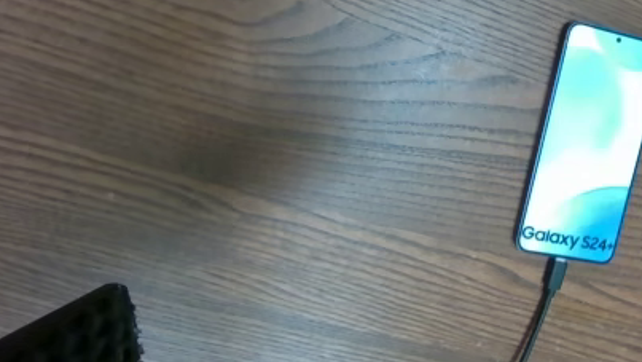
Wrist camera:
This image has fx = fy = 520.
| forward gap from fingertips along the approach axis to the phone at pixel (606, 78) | 250 mm |
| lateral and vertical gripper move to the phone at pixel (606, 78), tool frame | right 145 mm and down 47 mm |
